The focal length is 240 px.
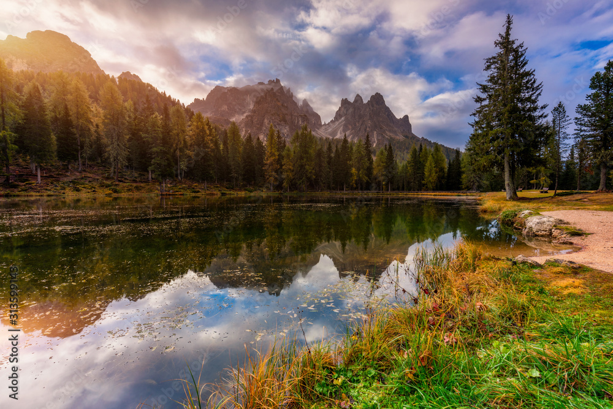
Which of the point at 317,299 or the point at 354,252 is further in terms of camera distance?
the point at 354,252

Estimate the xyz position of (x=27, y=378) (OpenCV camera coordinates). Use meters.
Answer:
(-4.56, 2.84, 3.88)

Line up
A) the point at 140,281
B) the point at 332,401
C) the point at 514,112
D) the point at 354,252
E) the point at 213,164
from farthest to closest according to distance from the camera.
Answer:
1. the point at 213,164
2. the point at 514,112
3. the point at 354,252
4. the point at 140,281
5. the point at 332,401

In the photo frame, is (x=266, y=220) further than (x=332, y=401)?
Yes

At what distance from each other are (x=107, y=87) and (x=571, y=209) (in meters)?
74.8

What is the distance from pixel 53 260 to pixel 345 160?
74.1 meters

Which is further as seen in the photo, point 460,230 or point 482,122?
point 482,122

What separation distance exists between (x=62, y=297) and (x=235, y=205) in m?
28.3

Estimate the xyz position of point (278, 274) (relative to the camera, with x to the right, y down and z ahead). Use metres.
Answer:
(-1.01, 2.54, 8.65)

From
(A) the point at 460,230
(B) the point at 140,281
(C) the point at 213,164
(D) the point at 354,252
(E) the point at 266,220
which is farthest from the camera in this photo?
(C) the point at 213,164

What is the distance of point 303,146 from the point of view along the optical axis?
70750mm

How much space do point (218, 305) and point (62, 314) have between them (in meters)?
3.54

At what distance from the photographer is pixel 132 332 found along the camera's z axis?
5.15m

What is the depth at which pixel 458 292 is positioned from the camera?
5578mm

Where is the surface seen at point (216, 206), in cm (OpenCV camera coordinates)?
(-1208, 25, 3177)

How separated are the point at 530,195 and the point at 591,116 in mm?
12030

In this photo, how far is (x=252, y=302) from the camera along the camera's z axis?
21.3 ft

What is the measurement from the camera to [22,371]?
159 inches

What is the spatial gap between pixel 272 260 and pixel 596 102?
4829 centimetres

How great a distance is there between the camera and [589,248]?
32.2ft

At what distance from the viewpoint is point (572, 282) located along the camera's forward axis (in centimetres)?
581

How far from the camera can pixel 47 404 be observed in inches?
135

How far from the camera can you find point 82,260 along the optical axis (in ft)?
30.2
